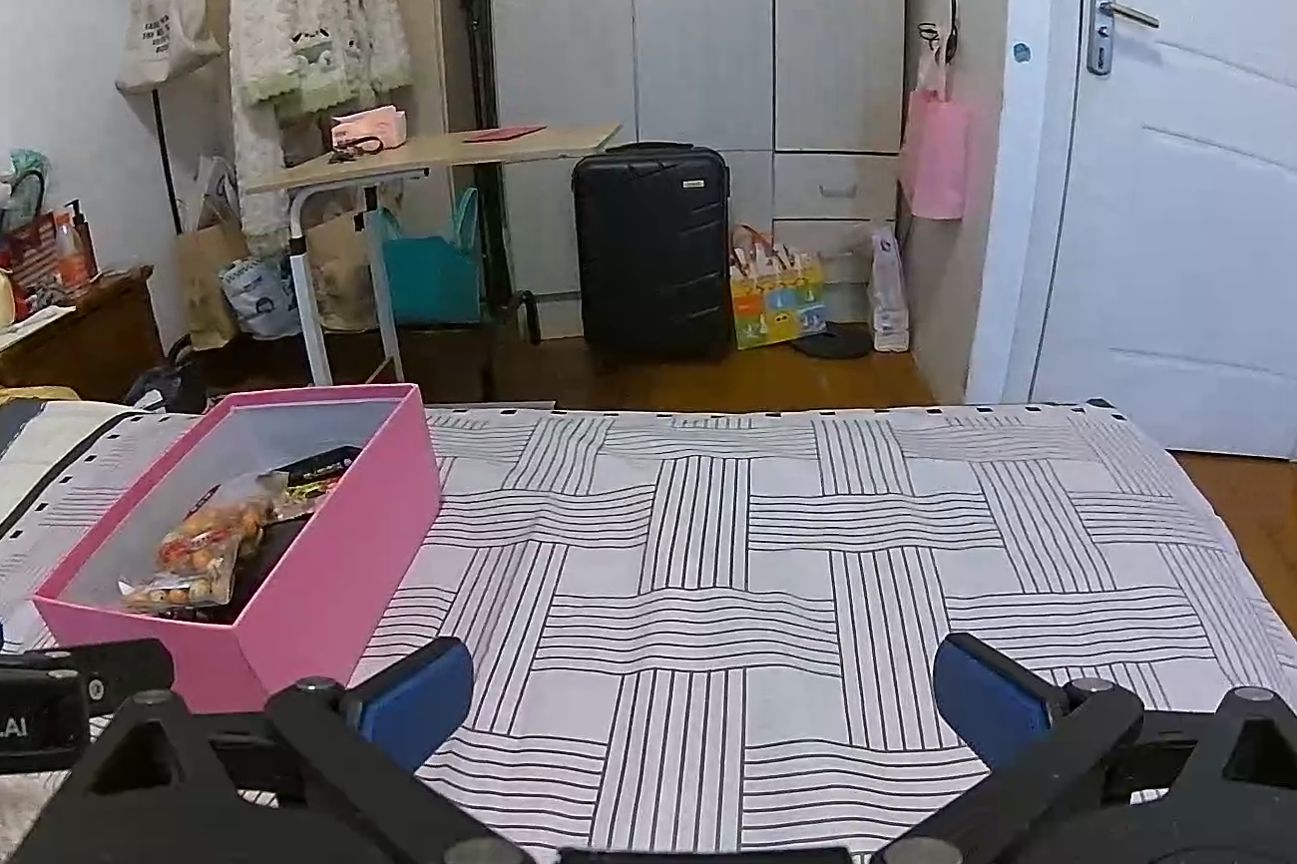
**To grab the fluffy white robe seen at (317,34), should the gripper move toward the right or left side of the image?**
left

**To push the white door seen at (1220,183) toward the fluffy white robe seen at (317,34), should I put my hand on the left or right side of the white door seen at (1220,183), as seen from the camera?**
right

